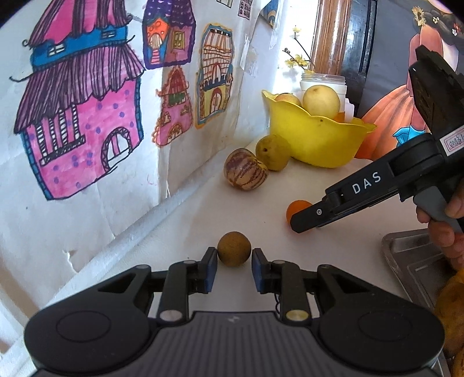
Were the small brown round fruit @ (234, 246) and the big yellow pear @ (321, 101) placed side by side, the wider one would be the big yellow pear.
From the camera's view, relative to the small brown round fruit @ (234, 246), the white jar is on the right.
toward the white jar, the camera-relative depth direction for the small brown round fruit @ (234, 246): farther
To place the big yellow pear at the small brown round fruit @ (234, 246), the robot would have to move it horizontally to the left in the image.
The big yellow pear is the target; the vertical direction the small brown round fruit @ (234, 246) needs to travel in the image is up.
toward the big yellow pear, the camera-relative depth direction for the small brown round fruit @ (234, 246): farther
